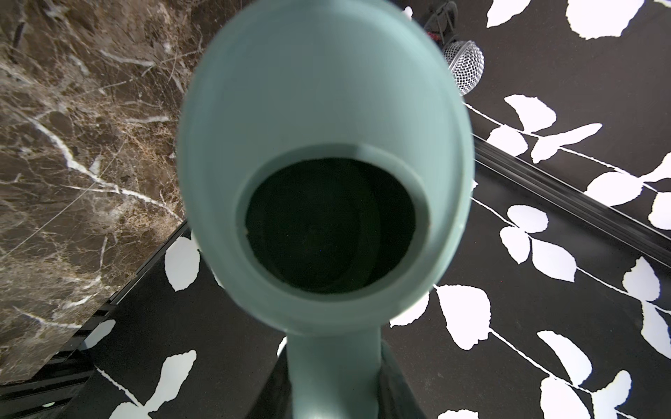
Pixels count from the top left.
1. Need depth of the point at 534,286 from the camera.
1) 44.5 centimetres 2) 22.7 centimetres
1
2. Are the camera and the point at 481,245 less than 21 centimetres apart?
1) Yes 2) No
2
3. Is the distance from the camera to the point at 103,313 greater than the distance to the point at 386,369?
1) No 2) Yes
2
4. Can you tell how far the point at 456,393 is from the camera?
1) 37.5 centimetres 2) 25.5 centimetres
1
5. Camera-to-point at 544,204 range?
1) 74.0 centimetres 2) 51.4 centimetres
2
6. please estimate depth for the point at 100,131
1) 21.8 centimetres 2) 12.5 centimetres
1
7. In three-dimensional space, how far apart are the point at 386,369 and the point at 100,131?
1) 15.3 centimetres 2) 29.9 centimetres
2
